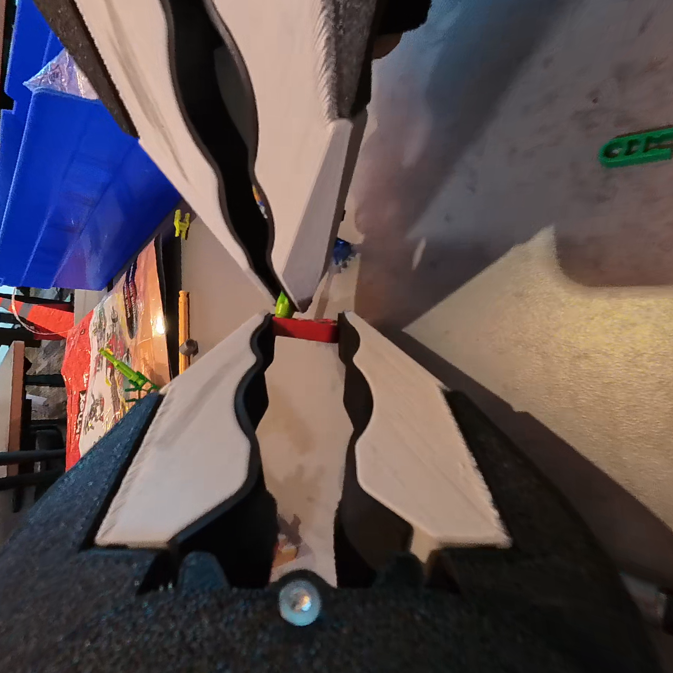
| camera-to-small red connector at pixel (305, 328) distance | 5 inches |
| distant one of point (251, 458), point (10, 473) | point (10, 473) |
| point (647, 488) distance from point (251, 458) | 4 inches |
